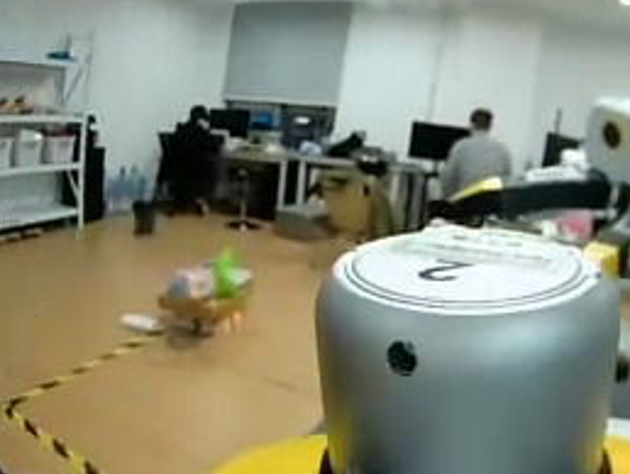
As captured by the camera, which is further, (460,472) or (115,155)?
(115,155)

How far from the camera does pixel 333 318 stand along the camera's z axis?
0.260ft

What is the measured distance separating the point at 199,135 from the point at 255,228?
1232 millimetres

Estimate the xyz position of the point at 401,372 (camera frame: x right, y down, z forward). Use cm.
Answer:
(1.1, 1.9, 7.0)

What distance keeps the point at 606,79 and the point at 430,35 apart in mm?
1855

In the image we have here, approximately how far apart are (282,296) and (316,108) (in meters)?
2.928

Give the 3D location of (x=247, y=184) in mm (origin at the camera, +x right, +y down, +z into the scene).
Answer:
(-725, -540, 5460)

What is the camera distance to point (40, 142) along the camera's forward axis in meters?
4.118

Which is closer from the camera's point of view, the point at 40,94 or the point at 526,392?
the point at 526,392

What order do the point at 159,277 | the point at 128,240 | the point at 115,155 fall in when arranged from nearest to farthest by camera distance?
1. the point at 159,277
2. the point at 128,240
3. the point at 115,155

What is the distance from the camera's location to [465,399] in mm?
65

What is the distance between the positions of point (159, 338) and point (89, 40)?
337.9 cm

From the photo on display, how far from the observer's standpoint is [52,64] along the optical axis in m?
4.167

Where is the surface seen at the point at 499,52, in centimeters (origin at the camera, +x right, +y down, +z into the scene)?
(174.6, -184.1, 464.5)

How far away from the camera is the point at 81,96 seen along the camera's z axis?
4.620m

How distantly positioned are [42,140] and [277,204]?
2.537 meters

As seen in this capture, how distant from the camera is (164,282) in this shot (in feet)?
10.893

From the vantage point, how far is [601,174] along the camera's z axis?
37.1 cm

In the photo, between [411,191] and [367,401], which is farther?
[411,191]

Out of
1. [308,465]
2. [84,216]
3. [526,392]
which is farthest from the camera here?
[84,216]

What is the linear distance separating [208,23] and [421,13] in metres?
2.512

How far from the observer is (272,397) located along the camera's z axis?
2.056m

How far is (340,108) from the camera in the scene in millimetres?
5446
